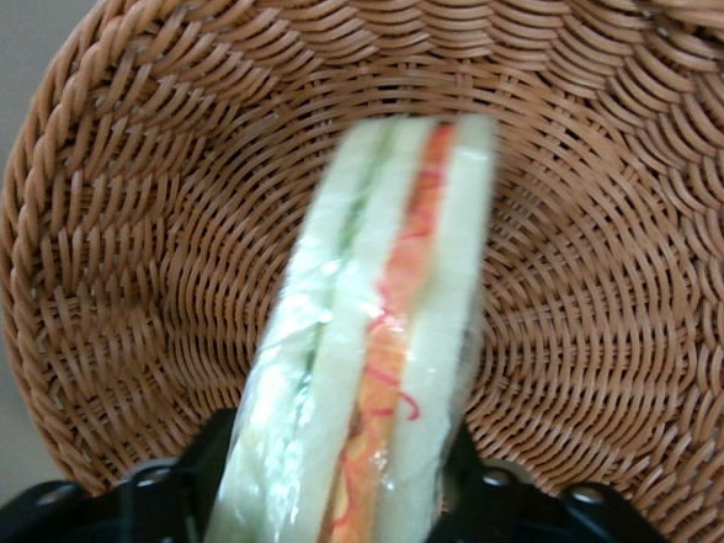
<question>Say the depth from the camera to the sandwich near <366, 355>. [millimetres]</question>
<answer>127 millimetres</answer>
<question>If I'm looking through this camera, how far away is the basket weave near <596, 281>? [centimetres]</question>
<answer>17.4 centimetres</answer>
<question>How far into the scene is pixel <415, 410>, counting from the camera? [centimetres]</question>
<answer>12.4 centimetres</answer>
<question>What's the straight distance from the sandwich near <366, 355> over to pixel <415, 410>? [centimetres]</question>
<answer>1.9 centimetres</answer>
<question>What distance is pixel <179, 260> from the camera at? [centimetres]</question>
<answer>20.3 centimetres</answer>
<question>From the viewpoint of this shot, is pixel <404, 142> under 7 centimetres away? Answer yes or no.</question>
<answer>No</answer>
